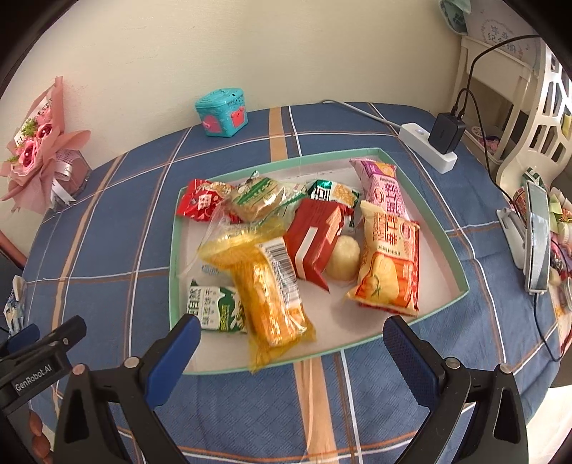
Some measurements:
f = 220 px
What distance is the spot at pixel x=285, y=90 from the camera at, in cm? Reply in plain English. The depth of the spot at pixel x=285, y=90 is 40.4 cm.
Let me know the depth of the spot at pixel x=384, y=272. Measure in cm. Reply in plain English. The distance from the camera to the spot at pixel x=384, y=272 is 16.4 cm.
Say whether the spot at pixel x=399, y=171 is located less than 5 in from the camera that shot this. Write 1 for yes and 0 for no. 0
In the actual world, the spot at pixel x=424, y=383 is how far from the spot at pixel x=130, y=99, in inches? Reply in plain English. Measured point to point, the spot at pixel x=424, y=383 and the spot at pixel x=130, y=99 are 26.0 in apart.
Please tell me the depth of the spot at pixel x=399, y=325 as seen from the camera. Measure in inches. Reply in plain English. From the lens, the spot at pixel x=399, y=325 is about 3.5 in away.
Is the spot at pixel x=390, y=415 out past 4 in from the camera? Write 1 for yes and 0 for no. 1
